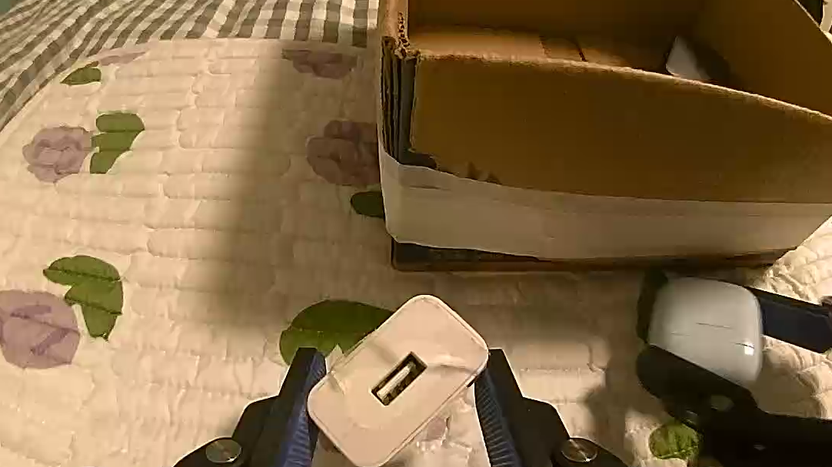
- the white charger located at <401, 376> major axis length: 4.0 centimetres
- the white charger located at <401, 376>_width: 2.3 centimetres
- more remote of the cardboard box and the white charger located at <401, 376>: the cardboard box
